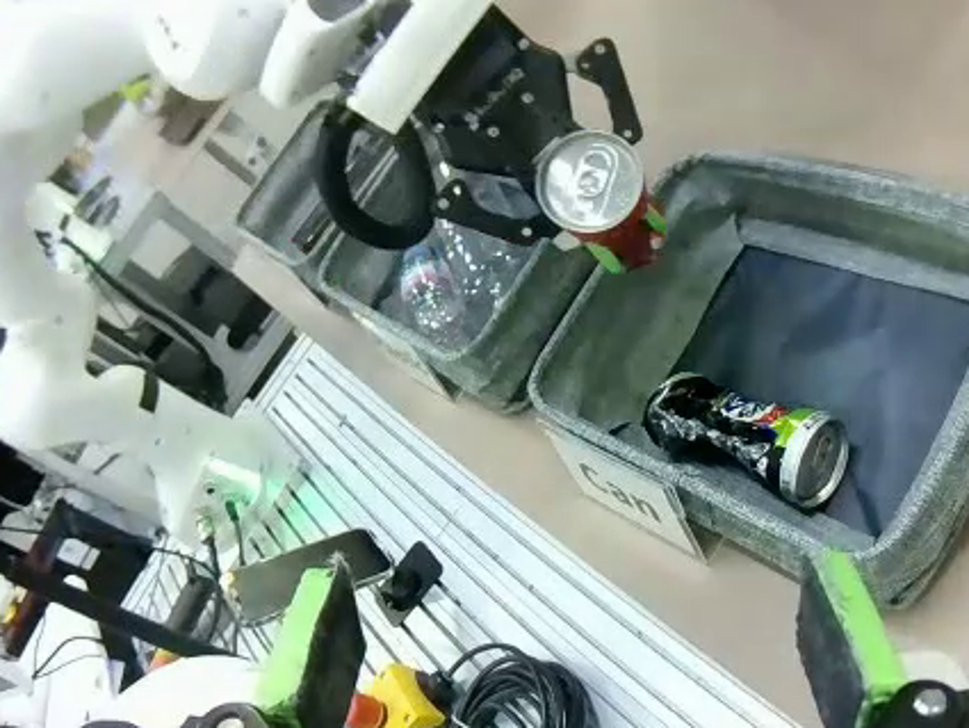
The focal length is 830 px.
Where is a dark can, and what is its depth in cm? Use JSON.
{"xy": [792, 448], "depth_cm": 45.1}
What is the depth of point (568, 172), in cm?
40.4
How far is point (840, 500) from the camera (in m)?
0.468
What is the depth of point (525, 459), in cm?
64.8
